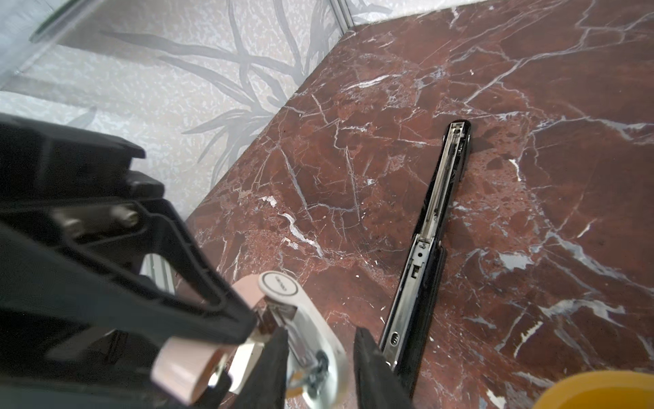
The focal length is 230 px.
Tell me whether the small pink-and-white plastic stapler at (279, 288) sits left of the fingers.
yes
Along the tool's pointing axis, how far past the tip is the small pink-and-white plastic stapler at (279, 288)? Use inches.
1 inch
